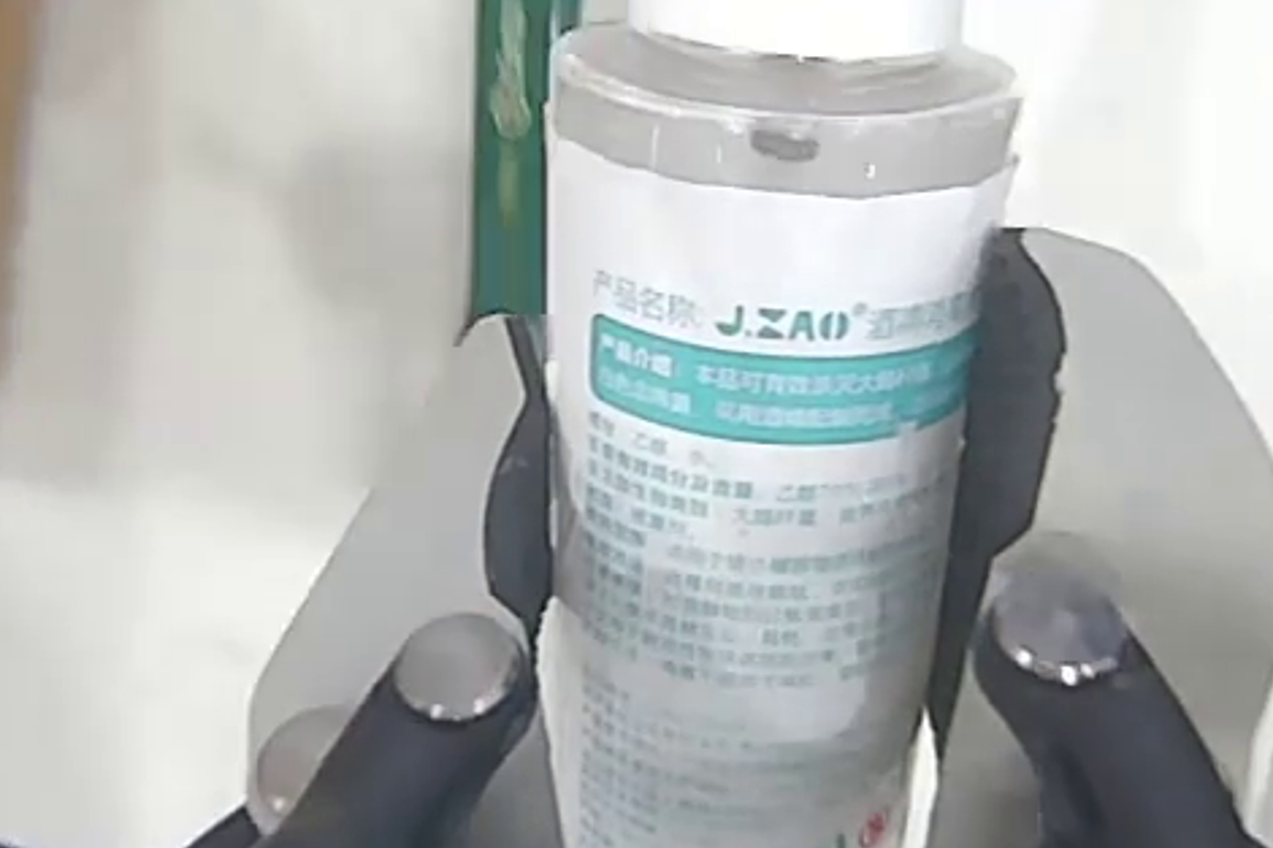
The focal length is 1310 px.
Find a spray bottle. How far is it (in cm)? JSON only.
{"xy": [789, 147], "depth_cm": 9.6}
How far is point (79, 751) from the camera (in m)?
0.300
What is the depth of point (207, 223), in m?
0.277
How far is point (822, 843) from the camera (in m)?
0.124
